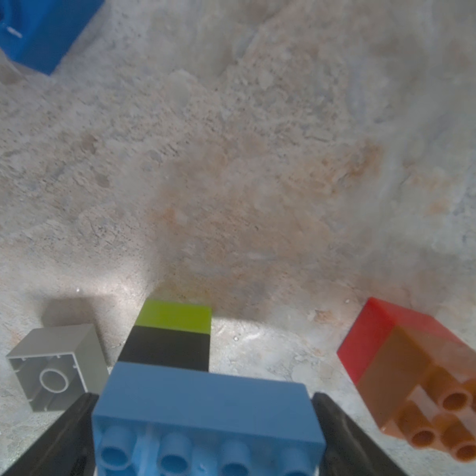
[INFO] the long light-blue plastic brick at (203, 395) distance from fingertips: 1.0 inches.
